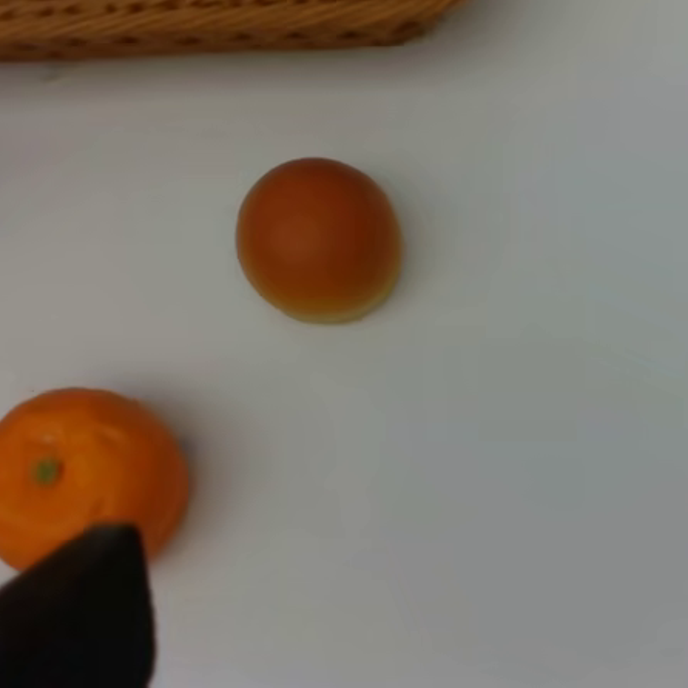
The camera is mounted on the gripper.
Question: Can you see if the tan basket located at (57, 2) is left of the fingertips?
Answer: Yes

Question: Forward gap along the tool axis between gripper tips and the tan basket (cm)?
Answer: 29.0 cm along the approach axis.

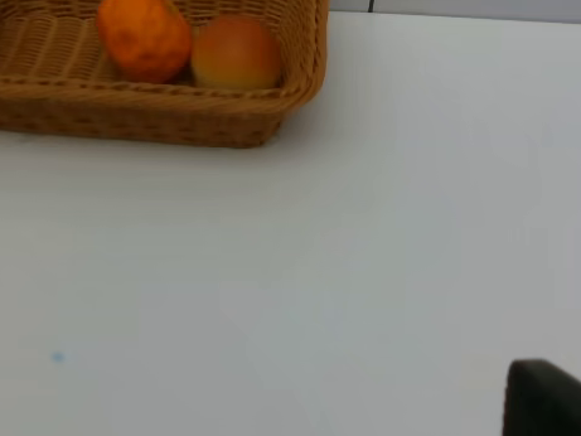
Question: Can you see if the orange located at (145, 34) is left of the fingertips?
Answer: Yes

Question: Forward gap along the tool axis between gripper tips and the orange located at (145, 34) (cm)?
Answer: 43.5 cm along the approach axis.

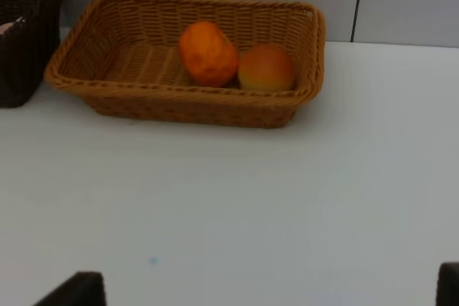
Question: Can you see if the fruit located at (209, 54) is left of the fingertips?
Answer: Yes

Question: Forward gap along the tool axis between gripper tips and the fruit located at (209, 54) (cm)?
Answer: 40.9 cm along the approach axis.

